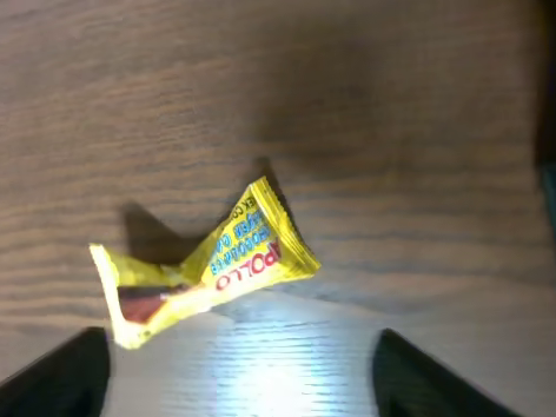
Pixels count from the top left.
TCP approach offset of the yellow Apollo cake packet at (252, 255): 3 inches.
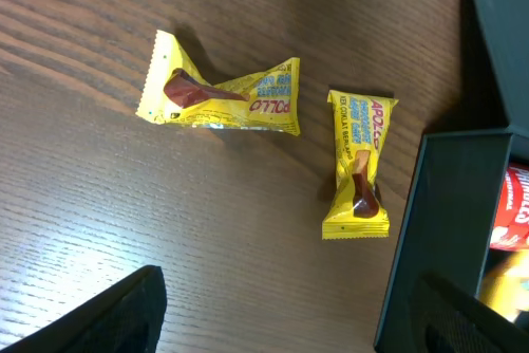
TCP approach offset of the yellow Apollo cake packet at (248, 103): 5 inches.
